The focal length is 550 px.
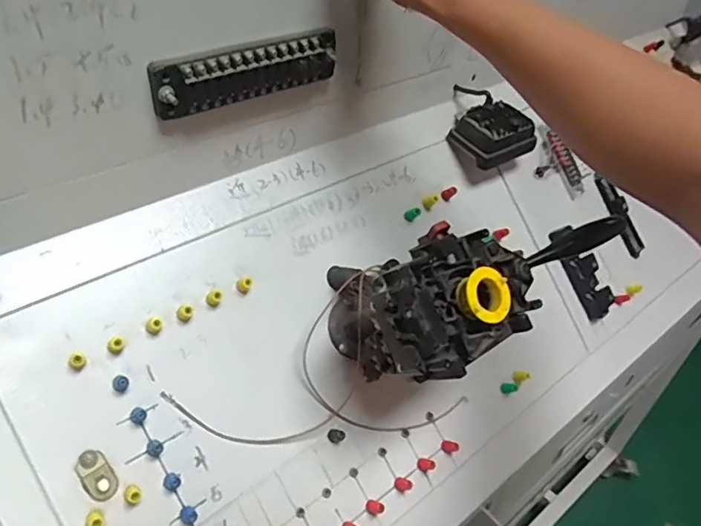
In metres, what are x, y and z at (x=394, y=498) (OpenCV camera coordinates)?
(0.047, 0.252, 0.584)

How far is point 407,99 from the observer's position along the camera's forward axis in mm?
741

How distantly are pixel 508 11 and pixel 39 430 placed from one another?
1.666 feet

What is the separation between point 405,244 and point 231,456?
317 mm

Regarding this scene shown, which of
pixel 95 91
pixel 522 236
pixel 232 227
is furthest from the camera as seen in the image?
pixel 522 236

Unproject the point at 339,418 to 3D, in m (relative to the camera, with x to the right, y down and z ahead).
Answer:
(-0.011, 0.164, 0.575)

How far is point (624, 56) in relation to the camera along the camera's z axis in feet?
1.318

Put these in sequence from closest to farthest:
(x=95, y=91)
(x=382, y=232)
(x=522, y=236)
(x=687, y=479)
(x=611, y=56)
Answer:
(x=611, y=56), (x=95, y=91), (x=382, y=232), (x=522, y=236), (x=687, y=479)

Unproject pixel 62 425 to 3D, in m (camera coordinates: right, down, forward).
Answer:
(-0.243, 0.137, 0.461)

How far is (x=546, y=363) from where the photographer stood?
2.436ft

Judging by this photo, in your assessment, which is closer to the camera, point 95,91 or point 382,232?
point 95,91

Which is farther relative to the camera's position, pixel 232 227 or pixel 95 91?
pixel 232 227

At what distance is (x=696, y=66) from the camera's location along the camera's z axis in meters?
1.127

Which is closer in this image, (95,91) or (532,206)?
(95,91)

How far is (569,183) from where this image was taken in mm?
848

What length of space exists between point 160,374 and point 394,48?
17.99 inches

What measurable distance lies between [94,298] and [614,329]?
2.286ft

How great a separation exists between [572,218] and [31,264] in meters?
0.752

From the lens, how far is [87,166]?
47.2 cm

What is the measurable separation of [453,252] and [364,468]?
10.28 inches

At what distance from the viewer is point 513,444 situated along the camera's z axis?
0.681 m

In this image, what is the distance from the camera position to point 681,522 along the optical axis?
5.090ft

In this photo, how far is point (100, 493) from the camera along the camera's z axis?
1.512ft
